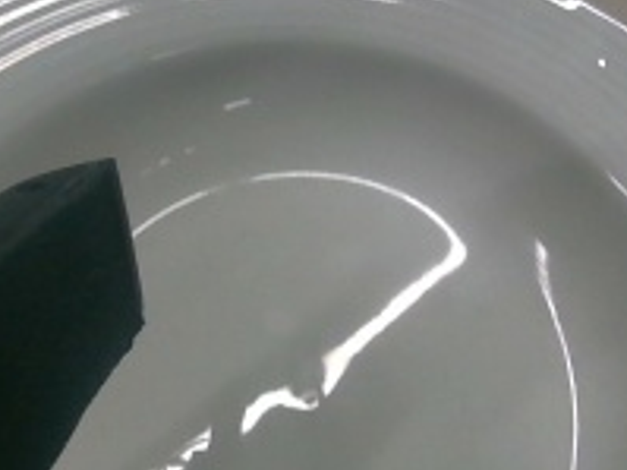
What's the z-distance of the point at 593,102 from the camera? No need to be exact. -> about 6 in
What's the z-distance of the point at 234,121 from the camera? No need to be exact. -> about 6 in
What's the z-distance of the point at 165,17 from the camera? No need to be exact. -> about 6 in
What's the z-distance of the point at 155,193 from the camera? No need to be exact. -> about 6 in
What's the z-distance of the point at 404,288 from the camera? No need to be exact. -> about 6 in
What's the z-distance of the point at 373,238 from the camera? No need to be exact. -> about 6 in
